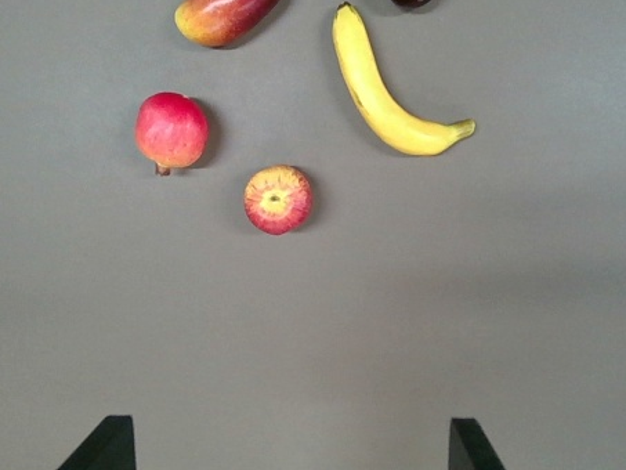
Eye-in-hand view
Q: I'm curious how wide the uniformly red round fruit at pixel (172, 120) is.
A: That'd be about 7.6 cm.
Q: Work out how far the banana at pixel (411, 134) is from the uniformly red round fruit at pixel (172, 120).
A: Around 24.6 cm, point to point.
